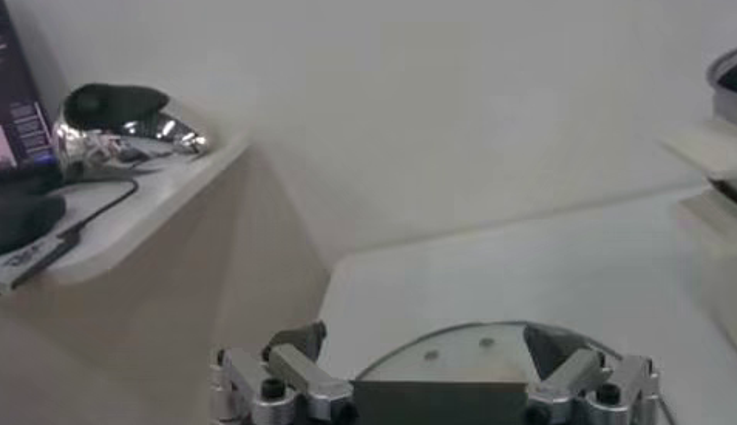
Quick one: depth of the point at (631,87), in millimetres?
612 millimetres

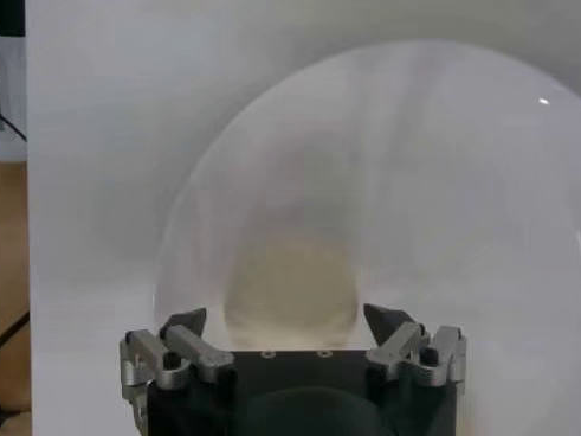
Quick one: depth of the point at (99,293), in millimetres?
240 millimetres

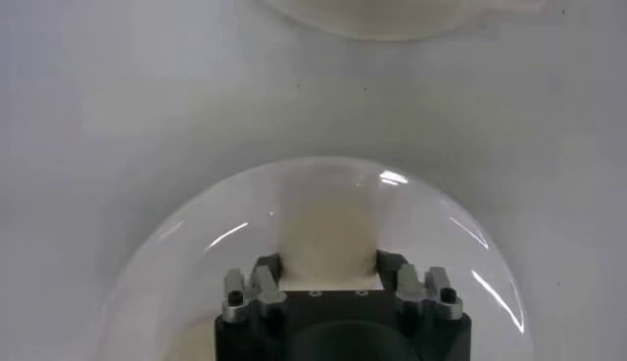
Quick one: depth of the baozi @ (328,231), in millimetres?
235 millimetres

